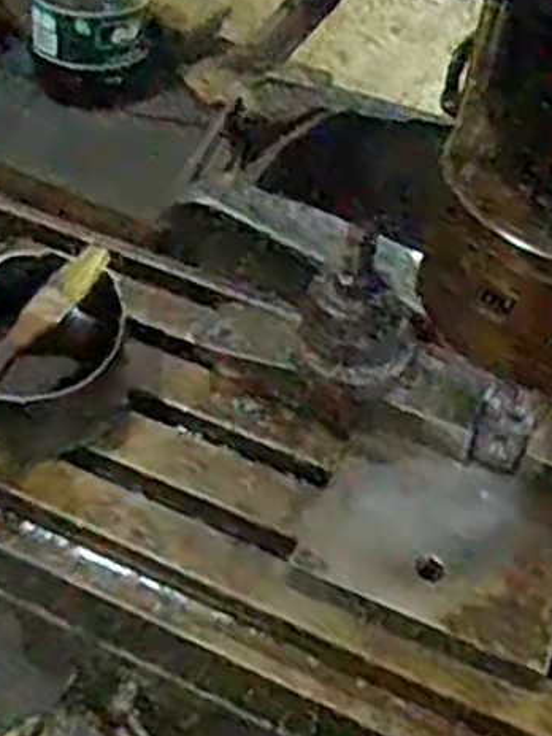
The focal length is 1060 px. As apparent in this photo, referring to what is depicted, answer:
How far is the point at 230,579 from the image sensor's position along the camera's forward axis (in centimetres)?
54.0

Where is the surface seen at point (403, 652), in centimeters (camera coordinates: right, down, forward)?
(6.1, 13.5, 52.1)

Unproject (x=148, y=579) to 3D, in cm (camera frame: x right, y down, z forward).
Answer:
(-6.4, 10.6, 54.1)

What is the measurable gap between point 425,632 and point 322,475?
0.103m

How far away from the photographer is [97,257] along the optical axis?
60.3cm

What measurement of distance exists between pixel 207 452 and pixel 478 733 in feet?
0.649

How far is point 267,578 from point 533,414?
163 mm

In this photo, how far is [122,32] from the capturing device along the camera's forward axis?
1576 mm

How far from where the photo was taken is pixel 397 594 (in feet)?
1.716

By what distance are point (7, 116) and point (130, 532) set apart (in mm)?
1231

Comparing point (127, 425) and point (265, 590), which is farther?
point (127, 425)

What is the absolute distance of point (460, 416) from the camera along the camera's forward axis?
57.2 cm

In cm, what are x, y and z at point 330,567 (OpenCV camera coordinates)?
(2.7, 9.7, 52.9)

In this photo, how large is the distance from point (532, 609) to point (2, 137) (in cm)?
133.0

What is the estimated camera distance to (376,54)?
1.826m

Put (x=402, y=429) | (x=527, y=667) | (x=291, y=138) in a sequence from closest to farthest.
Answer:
(x=527, y=667) < (x=402, y=429) < (x=291, y=138)

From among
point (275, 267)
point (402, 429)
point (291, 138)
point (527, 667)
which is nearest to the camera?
point (527, 667)

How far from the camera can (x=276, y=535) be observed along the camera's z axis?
0.556m

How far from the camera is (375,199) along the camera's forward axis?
0.790 m

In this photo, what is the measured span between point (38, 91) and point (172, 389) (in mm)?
1133

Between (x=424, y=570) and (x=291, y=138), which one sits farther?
(x=291, y=138)

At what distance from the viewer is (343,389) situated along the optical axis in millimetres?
569

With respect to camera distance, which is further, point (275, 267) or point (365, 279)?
point (275, 267)
